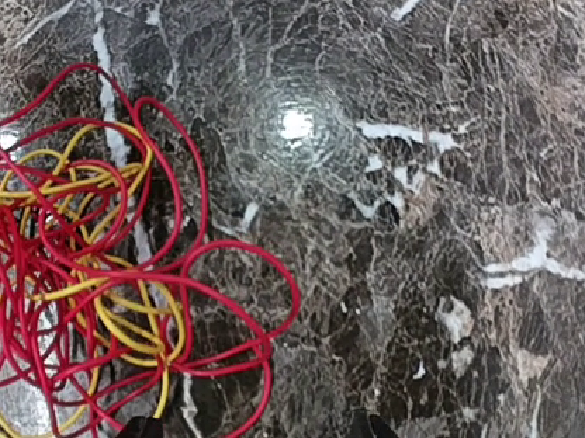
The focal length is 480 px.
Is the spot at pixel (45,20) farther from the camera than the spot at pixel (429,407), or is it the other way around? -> spot at pixel (45,20)
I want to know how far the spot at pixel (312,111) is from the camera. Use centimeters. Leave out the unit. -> 17.7
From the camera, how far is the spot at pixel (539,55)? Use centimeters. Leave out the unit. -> 18.9
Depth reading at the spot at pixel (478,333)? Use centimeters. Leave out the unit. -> 16.2
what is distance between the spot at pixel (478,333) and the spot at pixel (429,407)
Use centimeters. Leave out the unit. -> 3.2
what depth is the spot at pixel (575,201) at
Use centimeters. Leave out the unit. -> 17.5
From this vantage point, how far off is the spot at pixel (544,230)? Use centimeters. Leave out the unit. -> 17.2
